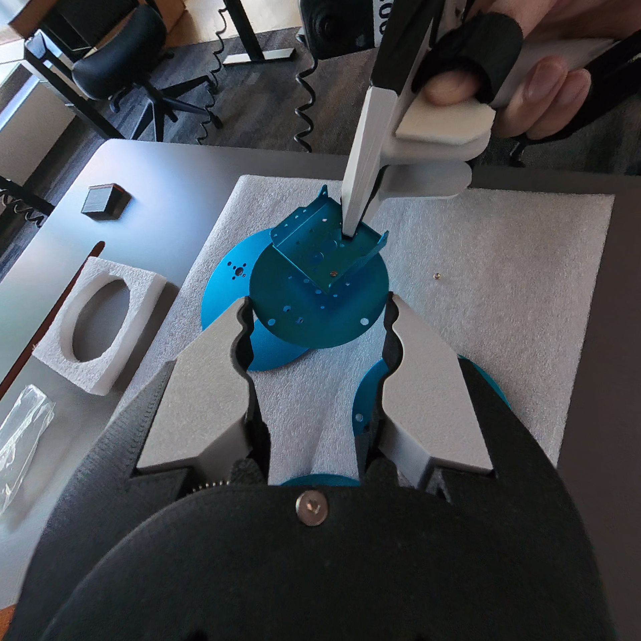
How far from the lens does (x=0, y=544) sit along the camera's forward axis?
219mm

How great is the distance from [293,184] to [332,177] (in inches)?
1.40

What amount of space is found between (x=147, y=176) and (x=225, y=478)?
0.396 metres

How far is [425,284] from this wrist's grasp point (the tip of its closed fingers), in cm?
6.9

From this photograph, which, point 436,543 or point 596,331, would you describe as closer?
point 436,543

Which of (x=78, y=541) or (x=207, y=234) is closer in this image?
(x=78, y=541)

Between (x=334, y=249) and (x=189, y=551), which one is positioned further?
(x=334, y=249)

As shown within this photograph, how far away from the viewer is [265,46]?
1.741m

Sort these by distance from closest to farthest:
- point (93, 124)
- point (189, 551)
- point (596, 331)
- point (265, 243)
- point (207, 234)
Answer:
point (189, 551), point (596, 331), point (265, 243), point (207, 234), point (93, 124)

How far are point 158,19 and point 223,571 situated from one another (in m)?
2.002

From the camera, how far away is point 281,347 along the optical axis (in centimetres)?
18.7

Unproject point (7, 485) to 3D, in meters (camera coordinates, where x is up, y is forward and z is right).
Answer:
(-0.141, 0.230, -0.268)

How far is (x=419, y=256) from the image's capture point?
6.95 inches

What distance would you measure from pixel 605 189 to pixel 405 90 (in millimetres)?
132

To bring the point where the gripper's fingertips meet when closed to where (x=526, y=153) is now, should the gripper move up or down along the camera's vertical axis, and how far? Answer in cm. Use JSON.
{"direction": "up", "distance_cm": 55.7}

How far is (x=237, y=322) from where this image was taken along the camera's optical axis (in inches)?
4.32

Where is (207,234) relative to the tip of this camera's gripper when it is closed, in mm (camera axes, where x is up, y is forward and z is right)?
(69, 108, -109)

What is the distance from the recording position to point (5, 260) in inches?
76.85

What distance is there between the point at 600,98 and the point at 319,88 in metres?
1.703

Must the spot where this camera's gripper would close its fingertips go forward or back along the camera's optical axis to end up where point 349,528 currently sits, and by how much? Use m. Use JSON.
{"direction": "back", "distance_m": 0.105}

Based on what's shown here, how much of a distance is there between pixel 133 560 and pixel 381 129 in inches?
6.31

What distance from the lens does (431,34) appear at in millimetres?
122

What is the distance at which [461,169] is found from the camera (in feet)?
0.491

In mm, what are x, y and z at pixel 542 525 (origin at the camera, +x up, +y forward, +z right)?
(-39, 51, 42)

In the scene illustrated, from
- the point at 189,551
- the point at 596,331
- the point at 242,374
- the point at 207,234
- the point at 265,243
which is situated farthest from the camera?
the point at 207,234

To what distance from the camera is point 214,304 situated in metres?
0.221

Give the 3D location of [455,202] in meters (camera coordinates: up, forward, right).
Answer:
(0.080, 0.181, 0.091)
